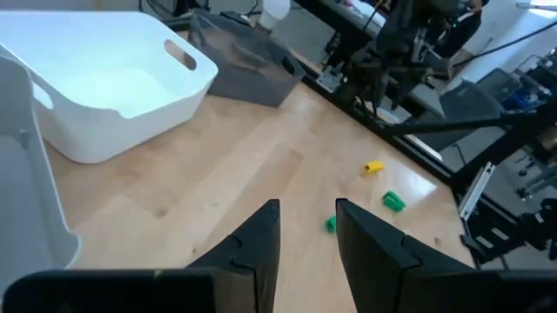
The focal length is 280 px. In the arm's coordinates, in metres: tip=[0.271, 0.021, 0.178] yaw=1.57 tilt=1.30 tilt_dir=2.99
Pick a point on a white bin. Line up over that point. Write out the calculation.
White bin: at (114, 96)
Going straight down, the gripper lands: below the image
Offset right in the image ≈ -0.158 m
Offset up in the image ≈ 0.254 m
Image right, in the arm's axes = (cos(yaw), sin(yaw)) = (cos(1.57), sin(1.57)) = (0.001, 1.000)
Image up, in the arm's axes = (-sin(yaw), cos(yaw)) = (-1.000, 0.001)
Move = offset right × image right + offset up × image up = -0.158 × (0.001, 1.000) + 0.254 × (-1.000, 0.001) = (-0.254, -0.158) m
New position = tip + move = (0.271, 0.021) + (-0.254, -0.158) = (0.017, -0.137) m
Length of the move = √((-0.254)² + (-0.158)²) = 0.299 m
Lined up before moving (within 0.02 m)? 0.299 ≥ 0.02, so no
